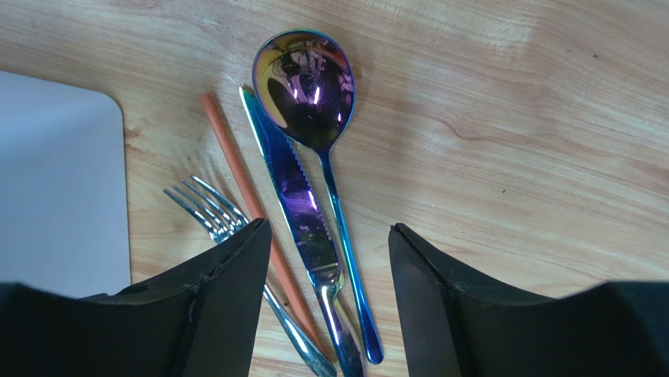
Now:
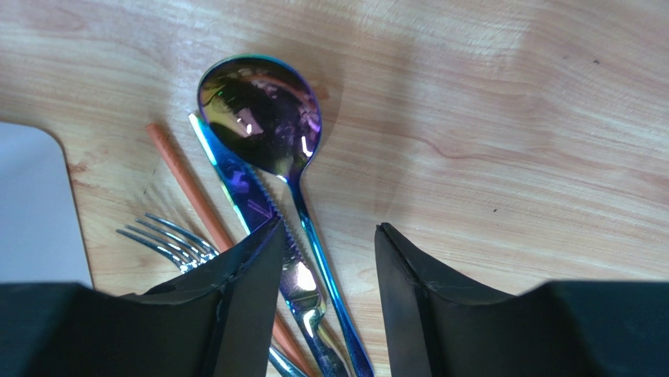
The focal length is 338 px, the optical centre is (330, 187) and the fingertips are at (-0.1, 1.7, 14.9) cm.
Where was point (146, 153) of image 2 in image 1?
[194, 122]
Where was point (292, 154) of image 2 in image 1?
[325, 128]
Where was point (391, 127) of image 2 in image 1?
[414, 107]
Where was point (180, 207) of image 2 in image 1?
[219, 174]
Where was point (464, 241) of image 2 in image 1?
[474, 220]
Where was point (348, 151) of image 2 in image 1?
[374, 128]
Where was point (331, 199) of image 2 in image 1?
[356, 173]
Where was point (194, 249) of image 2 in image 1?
[226, 216]
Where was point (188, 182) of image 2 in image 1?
[230, 150]
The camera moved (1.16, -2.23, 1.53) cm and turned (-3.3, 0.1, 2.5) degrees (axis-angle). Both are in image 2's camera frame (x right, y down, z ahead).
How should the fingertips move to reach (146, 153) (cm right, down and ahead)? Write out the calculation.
In image 1: (194, 122)
Lens distortion: small
Corrected for the turn = (194, 122) rotated by (3.3, -0.1, -2.5) degrees = (188, 108)
Shift in y = 108 - 153 = -45 px
Pixels from centre = 108 - 187 = -79 px
Depth = (focal length * move down - pixels from centre * move ahead) / shift = (338 * (-2.23) - (-79) * 1.53) / (-45) = (-753.74 - (-120.87)) / (-45) = -632.87 / (-45) = 14.1 cm
Right of the camera = (x - centre x) * depth / focal length = (146 - 330) * 14.1 / 338 = -7.7 cm
Down from the camera = (y - centre y) * depth / focal length = (153 - 187) * 14.1 / 338 = -1.4 cm
From the fingertips = (right, down, depth) - fingertips = (-7.7, -1.4, 14.1) - (-0.1, 1.7, 14.9) = (-7.6, -3.1, -0.8) cm
Between the fingers? no
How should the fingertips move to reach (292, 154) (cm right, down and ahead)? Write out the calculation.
In image 1: (325, 128)
Lens distortion: small
Corrected for the turn = (325, 128) rotated by (3.3, -0.1, -2.5) degrees = (321, 108)
Shift in y = 108 - 154 = -46 px
Pixels from centre = 108 - 187 = -79 px
Depth = (focal length * move down - pixels from centre * move ahead) / shift = (338 * (-2.23) - (-79) * 1.53) / (-46) = (-753.74 - (-120.87)) / (-46) = -632.87 / (-46) = 13.8 cm
Right of the camera = (x - centre x) * depth / focal length = (292 - 330) * 13.8 / 338 = -1.6 cm
Down from the camera = (y - centre y) * depth / focal length = (154 - 187) * 13.8 / 338 = -1.3 cm
From the fingertips = (right, down, depth) - fingertips = (-1.6, -1.3, 13.8) - (-0.1, 1.7, 14.9) = (-1.5, -3.0, -1.1) cm
Between the fingers? no
